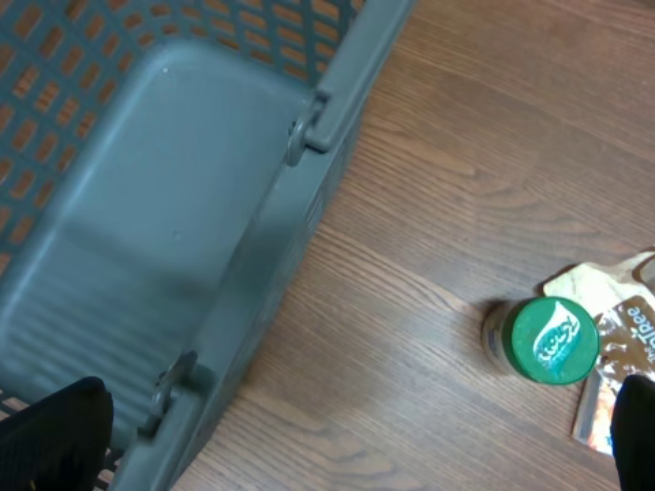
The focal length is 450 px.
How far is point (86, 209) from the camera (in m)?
0.427
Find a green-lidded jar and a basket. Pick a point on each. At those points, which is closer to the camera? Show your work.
Green-lidded jar: pixel (542, 345), depth: about 32.4 cm
Basket: pixel (135, 124), depth: about 44.3 cm
Comparison: 32.4 < 44.3
Answer: green-lidded jar
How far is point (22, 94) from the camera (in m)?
0.336
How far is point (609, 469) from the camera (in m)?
0.387
